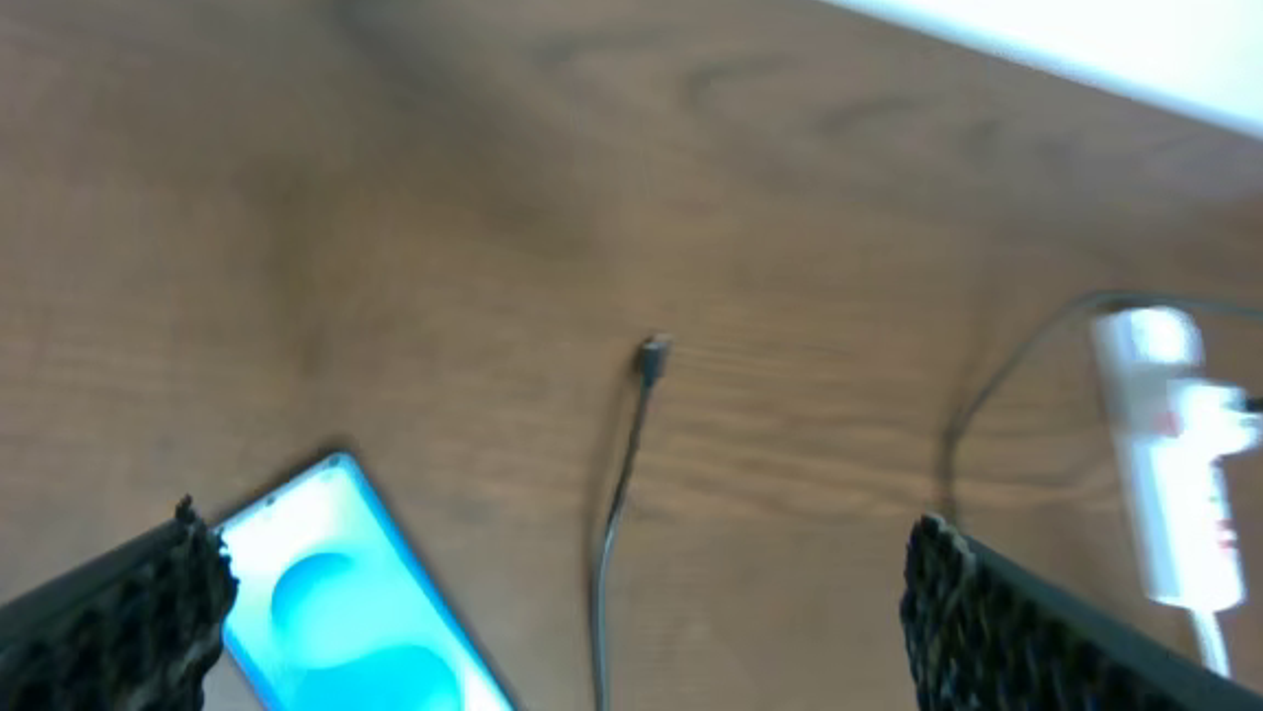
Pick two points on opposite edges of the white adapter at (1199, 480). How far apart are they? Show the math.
Physical size ≈ 20.7 cm
Opposite edges: (1163, 309), (1227, 609)
Size in the image = √((1227 − 1163)² + (609 − 309)²) = 307 px
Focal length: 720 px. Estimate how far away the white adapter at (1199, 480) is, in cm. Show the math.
Distance from the camera = focal length × physical size / size in the image = 720 × 20.7 / 307 = 48.5 cm
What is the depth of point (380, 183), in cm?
34.4
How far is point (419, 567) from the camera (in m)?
0.309
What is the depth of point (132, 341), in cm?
29.0
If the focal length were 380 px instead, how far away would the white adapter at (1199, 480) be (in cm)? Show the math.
Distance from the camera = focal length × physical size / size in the image = 380 × 20.7 / 307 = 25.6 cm
